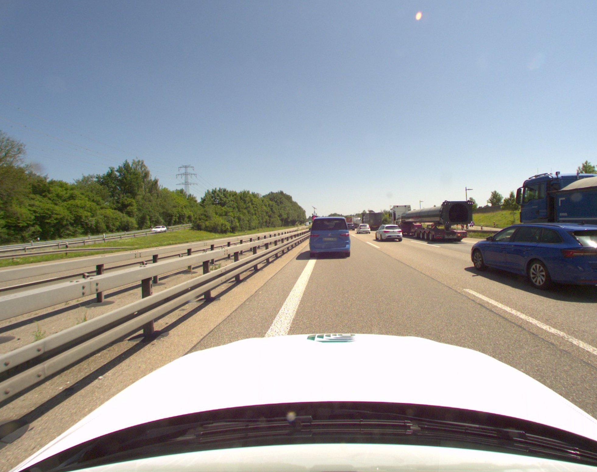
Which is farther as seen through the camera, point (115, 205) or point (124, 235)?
point (115, 205)

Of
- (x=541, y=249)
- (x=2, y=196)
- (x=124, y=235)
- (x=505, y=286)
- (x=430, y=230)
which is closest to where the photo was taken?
(x=541, y=249)

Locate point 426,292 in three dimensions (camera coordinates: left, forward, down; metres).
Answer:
(-2.81, 6.24, 1.20)

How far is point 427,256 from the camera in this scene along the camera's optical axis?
1280 cm

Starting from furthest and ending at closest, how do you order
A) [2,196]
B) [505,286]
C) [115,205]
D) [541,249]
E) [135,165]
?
1. [135,165]
2. [115,205]
3. [2,196]
4. [505,286]
5. [541,249]

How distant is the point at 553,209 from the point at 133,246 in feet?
143

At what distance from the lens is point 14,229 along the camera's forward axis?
42.2 meters

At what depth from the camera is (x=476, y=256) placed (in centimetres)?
887

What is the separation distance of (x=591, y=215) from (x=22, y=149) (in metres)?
56.1

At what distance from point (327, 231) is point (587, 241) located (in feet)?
28.8

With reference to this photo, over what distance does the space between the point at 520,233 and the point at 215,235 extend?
66.2 m

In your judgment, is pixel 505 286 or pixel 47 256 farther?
pixel 47 256

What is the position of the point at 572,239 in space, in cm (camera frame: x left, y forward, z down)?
(-547, 536, 7)

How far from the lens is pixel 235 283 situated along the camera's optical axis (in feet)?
26.5

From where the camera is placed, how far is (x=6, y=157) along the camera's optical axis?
39.6m

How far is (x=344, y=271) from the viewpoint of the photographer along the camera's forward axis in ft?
30.9

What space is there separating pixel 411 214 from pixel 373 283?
26432 millimetres

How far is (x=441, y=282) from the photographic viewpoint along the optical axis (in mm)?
7134

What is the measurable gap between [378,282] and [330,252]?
554 centimetres

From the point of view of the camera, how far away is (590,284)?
16.3 feet

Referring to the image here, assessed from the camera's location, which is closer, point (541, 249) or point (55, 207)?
point (541, 249)

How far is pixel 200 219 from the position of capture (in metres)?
71.6

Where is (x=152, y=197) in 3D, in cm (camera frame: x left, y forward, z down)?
(3632, 7883, -970)
